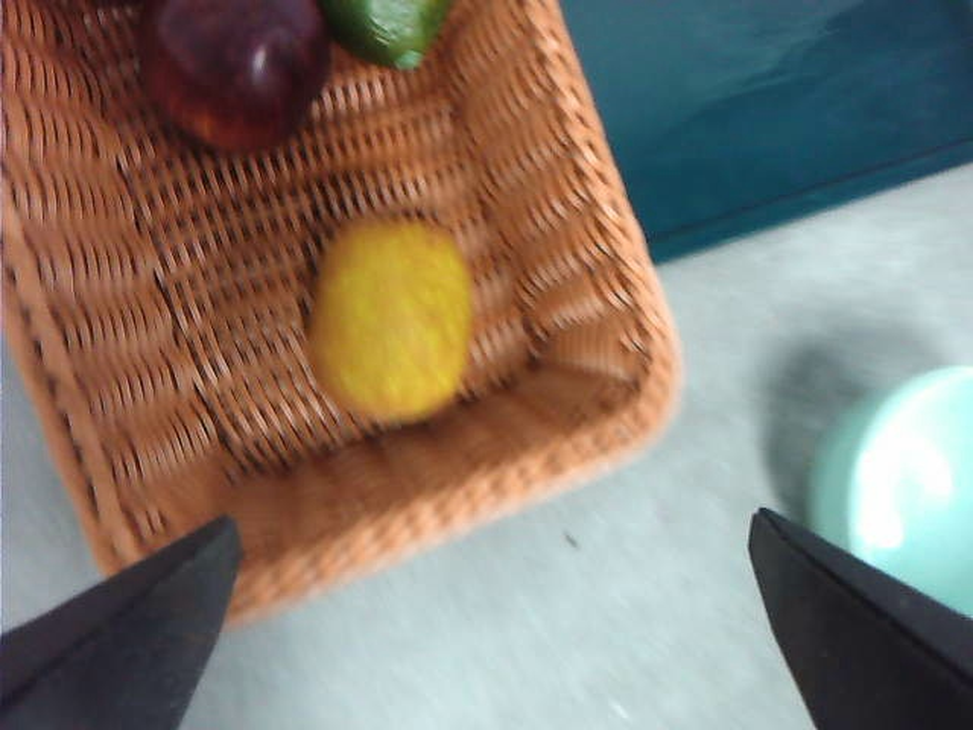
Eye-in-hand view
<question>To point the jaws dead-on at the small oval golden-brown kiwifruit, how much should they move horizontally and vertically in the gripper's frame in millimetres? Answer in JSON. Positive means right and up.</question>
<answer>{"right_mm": -36, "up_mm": 5}</answer>
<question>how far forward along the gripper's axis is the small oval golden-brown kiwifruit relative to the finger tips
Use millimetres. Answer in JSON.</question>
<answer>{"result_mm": 116}</answer>
